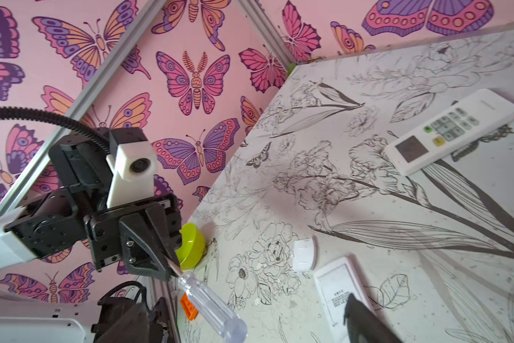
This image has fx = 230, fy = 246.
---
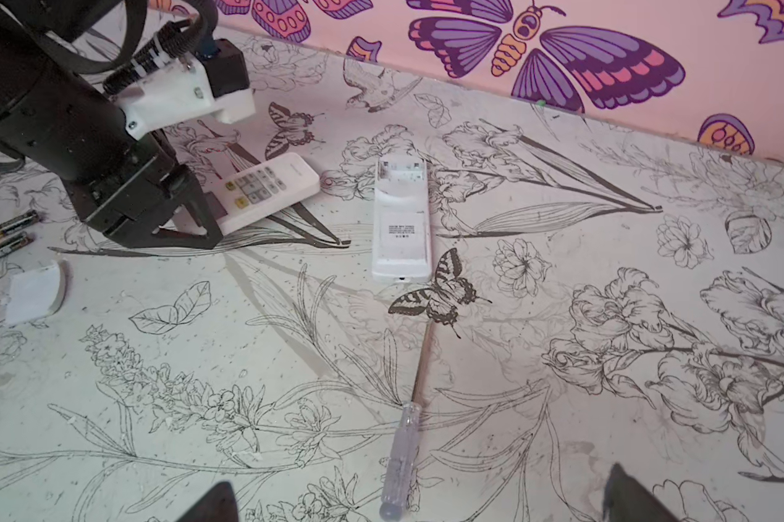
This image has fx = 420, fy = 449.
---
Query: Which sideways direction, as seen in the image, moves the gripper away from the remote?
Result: right
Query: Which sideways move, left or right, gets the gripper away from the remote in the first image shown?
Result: left
